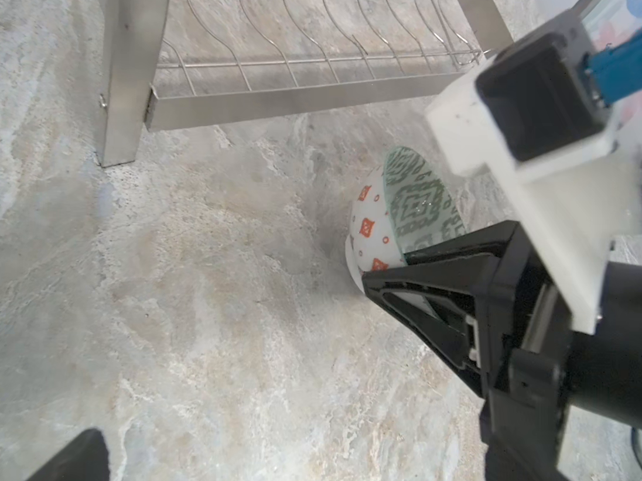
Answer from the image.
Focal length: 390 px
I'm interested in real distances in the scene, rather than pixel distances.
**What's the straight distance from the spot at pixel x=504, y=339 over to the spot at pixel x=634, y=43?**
About 10.3 centimeters.

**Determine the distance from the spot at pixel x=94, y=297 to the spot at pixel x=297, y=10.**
About 28.4 centimeters.

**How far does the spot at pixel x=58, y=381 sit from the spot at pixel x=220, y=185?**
About 13.8 centimeters.

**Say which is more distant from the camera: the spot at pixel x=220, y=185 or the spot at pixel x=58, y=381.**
The spot at pixel x=220, y=185.

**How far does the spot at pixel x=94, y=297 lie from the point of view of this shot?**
About 20.9 centimeters.

